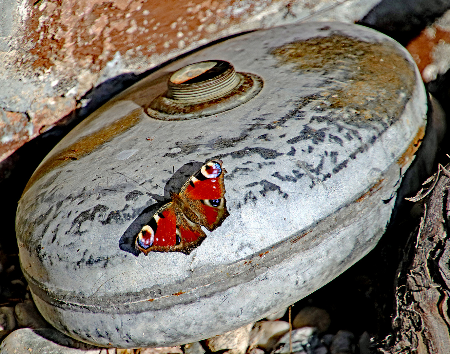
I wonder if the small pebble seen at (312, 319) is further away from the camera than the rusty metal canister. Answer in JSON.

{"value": true}

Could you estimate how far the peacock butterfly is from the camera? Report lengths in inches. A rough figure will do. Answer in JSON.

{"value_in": 11}

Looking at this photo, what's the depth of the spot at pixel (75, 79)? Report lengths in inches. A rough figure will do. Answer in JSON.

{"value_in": 17}

